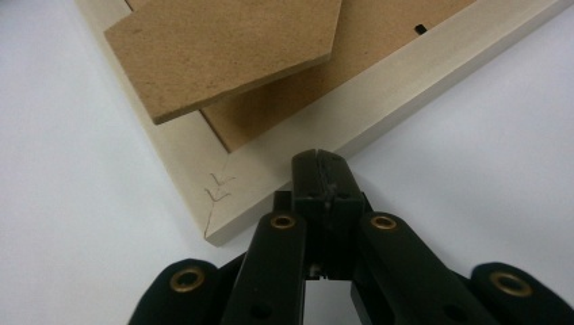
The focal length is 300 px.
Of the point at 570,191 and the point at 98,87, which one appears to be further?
the point at 98,87

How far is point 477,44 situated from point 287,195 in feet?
0.377

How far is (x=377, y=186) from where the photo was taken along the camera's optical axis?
0.401 feet

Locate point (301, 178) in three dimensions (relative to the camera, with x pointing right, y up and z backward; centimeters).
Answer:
(0.4, -0.5, -8.7)

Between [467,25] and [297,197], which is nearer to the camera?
[297,197]

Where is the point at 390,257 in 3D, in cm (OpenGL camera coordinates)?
(2.1, -2.0, -6.0)

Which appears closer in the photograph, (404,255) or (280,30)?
(404,255)

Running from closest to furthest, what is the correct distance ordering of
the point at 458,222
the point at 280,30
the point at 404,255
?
the point at 404,255 → the point at 280,30 → the point at 458,222

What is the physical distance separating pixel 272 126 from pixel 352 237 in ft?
0.215

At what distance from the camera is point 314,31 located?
86mm

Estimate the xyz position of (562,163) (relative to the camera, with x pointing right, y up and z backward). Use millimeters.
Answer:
(114, 0, -121)

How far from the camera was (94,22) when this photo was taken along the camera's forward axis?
0.574 feet

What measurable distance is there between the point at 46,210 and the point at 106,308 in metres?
0.053

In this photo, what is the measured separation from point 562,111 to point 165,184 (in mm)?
180

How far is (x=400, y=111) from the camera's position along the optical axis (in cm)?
11.8

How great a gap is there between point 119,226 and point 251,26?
96 millimetres

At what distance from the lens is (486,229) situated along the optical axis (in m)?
0.112

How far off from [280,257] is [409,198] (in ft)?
0.254

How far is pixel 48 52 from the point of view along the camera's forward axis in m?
0.168

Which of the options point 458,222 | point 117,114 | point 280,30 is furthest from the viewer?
point 117,114

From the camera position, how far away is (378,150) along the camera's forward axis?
0.120 m

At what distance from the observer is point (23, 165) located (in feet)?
0.450

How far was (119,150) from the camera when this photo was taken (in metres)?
0.137
